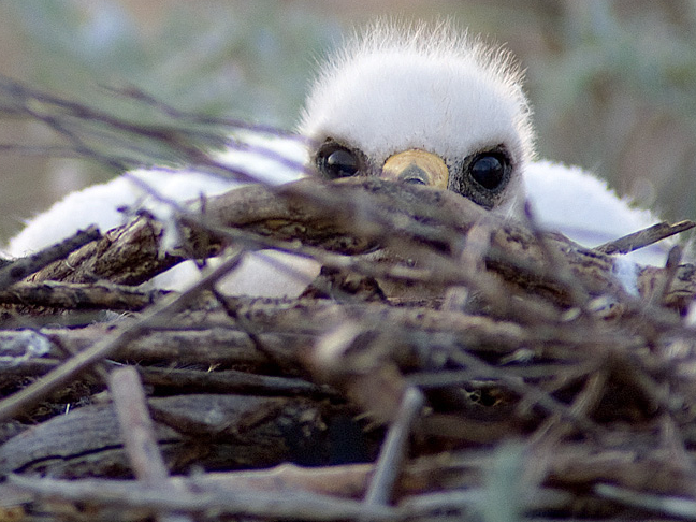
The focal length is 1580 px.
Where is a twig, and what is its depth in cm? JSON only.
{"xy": [202, 501], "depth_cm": 36.9}
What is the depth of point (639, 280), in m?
0.46
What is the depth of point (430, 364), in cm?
41.2
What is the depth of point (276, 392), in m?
0.45
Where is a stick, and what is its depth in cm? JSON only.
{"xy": [394, 448], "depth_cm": 37.6}
